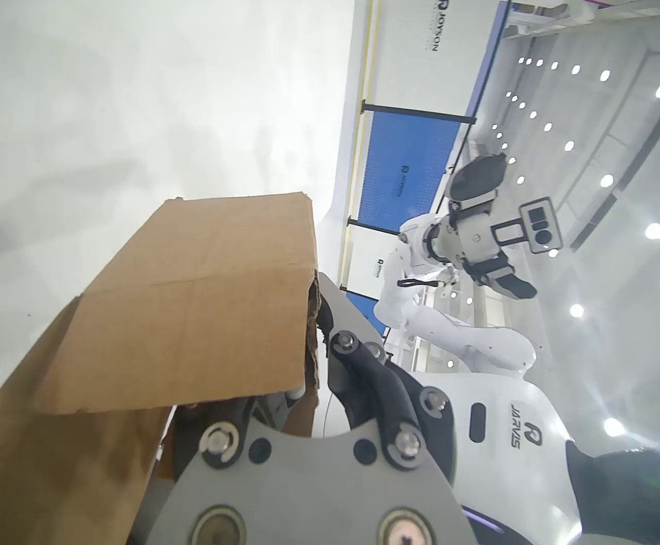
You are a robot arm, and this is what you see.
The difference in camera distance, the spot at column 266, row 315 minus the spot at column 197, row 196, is -0.195 m.
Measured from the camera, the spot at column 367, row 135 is 2.894 m away.
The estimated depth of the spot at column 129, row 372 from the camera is 0.062 m.
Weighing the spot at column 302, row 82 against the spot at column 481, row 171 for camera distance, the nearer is the spot at column 481, row 171.
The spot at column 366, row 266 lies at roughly 4.146 m from the camera.
